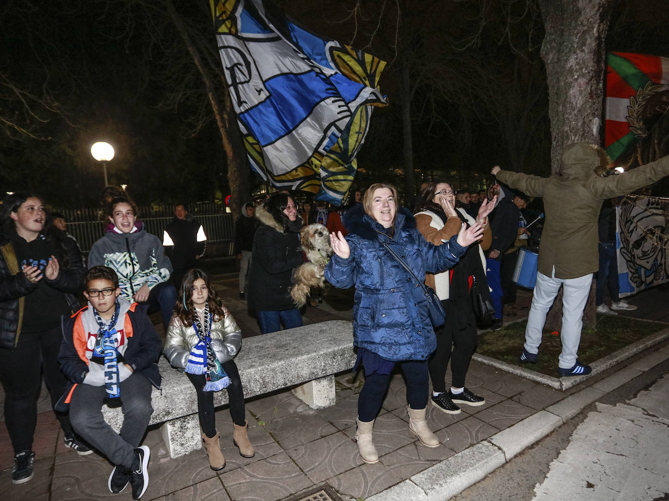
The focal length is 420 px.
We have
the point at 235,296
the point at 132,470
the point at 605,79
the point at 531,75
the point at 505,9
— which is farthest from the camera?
the point at 531,75

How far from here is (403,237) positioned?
3.06 m

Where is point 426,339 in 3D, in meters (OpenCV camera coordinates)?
(0.66, 0.64, 2.99)

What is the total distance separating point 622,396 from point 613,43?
19.8m

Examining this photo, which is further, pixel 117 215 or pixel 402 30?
pixel 402 30

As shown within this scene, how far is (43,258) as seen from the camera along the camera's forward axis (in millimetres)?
3288

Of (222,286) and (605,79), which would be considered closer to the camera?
(605,79)

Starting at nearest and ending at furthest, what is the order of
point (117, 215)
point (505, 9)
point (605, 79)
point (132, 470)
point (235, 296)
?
1. point (132, 470)
2. point (117, 215)
3. point (605, 79)
4. point (235, 296)
5. point (505, 9)

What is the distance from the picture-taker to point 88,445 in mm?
3371

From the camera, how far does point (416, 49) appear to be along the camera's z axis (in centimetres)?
1495

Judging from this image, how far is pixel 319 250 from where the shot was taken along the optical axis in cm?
432

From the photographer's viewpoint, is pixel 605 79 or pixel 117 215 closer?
pixel 117 215

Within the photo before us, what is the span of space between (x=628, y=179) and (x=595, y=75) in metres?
1.95

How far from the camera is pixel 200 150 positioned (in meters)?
20.1

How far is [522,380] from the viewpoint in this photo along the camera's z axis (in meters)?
4.33

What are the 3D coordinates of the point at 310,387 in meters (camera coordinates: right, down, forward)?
(-0.22, 1.27, 3.92)

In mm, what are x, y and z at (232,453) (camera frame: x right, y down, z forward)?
(-787, 1579, 3272)

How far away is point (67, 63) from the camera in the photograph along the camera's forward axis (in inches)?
622

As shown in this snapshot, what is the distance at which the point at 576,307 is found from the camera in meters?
4.20

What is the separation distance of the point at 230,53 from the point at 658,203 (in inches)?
303

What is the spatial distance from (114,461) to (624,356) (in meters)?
5.12

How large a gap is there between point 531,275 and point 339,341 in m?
3.75

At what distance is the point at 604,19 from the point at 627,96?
5.71 ft
